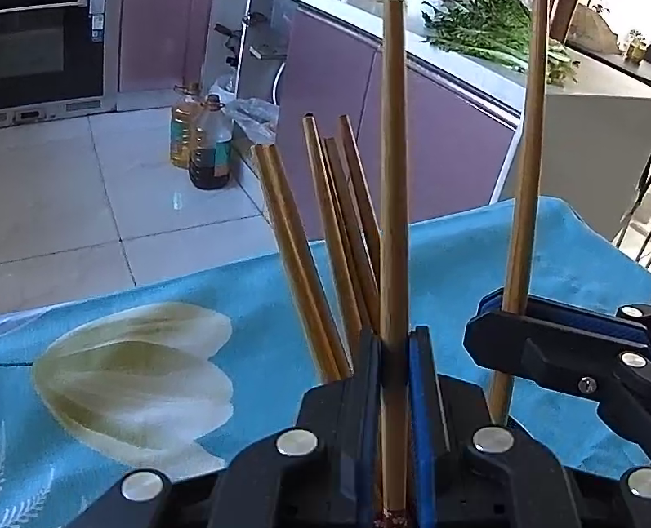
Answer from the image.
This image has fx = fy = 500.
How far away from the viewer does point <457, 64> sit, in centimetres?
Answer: 78.4 centimetres.
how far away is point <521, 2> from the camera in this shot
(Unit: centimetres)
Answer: 80.6 centimetres.
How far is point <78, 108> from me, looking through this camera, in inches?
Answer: 81.9 inches.
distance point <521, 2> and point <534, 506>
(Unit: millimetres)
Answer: 971 millimetres.
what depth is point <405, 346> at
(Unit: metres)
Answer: 0.118 metres.
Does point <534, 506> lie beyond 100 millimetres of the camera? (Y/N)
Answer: N.
